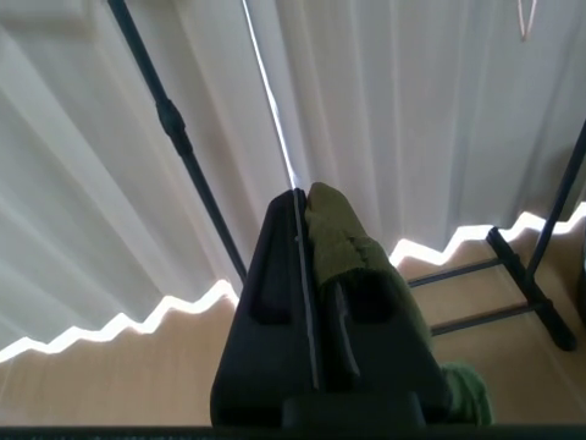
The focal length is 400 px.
- What distance is there between pixel x=482, y=331 and pixel x=53, y=416? Answer in meters. Leave out the unit.
= 1.324
- Pixel x=130, y=319 is how far from pixel x=542, y=355? Answer in meters. Leave out the unit.
= 1.237
- Pixel x=130, y=319 is it farther from camera than pixel x=33, y=102? (yes/no)
= Yes.
